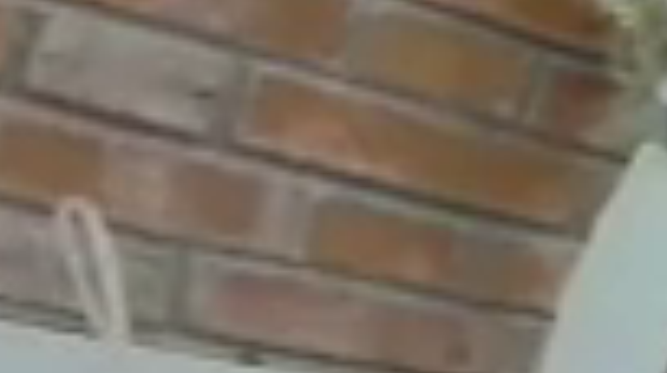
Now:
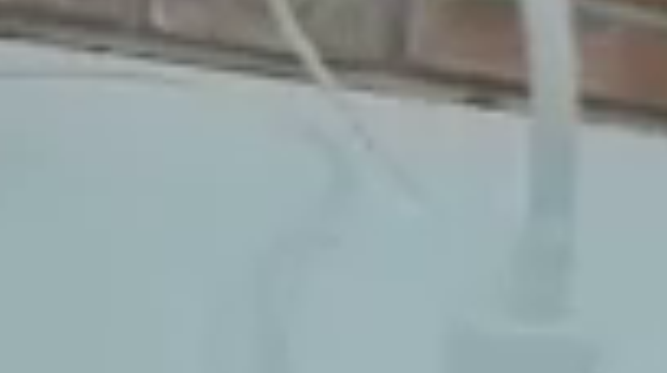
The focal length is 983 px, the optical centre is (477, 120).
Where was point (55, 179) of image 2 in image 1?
out of view
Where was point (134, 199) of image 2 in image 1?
out of view
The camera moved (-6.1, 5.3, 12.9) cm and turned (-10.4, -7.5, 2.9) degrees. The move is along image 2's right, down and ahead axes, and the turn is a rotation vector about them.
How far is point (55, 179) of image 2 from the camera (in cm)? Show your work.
Match in image 1: out of view, so can't triangulate
Depth ≈ 32.4 cm
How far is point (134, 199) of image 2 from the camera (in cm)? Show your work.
Match in image 1: out of view, so can't triangulate
Depth ≈ 32.5 cm
